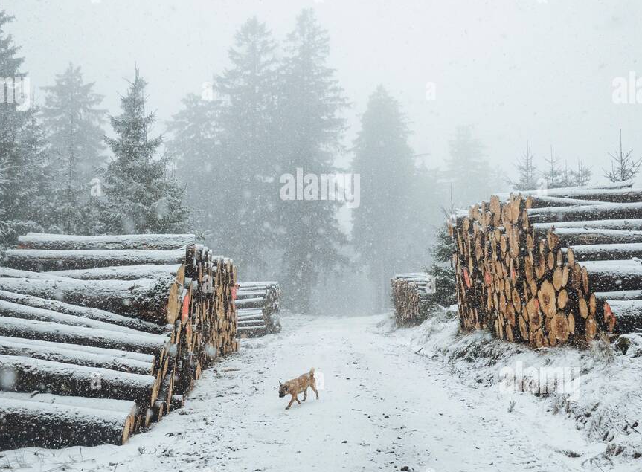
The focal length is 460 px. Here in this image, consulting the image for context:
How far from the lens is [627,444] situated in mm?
3808

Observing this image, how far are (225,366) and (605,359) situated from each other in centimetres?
713

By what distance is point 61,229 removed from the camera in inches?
636

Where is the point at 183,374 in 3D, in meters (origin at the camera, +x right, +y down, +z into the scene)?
(-2.14, 2.15, 7.24)

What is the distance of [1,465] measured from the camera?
4.30 meters

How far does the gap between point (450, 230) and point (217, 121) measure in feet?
92.1

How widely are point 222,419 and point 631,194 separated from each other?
7.55 m

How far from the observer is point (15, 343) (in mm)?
5531

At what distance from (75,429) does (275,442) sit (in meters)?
2.03

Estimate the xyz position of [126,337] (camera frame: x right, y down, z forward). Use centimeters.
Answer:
(-243, 127, 582)

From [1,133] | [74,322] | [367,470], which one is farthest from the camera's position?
[1,133]

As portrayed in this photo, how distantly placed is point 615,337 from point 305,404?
3876 mm

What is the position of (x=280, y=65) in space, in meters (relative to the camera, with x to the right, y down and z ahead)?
(-3.16, -13.49, 35.89)

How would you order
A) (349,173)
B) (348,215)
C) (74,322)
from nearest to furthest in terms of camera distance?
(74,322) < (349,173) < (348,215)

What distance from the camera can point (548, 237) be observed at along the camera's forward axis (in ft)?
22.7

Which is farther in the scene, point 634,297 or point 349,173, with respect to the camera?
point 349,173

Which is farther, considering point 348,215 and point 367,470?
point 348,215

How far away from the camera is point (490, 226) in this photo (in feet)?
30.4

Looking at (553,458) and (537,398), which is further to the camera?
(537,398)

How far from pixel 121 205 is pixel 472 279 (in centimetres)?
1366

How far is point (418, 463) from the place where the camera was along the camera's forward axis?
403 cm

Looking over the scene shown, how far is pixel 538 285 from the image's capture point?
7195 mm

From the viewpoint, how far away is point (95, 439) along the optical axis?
4.74 metres
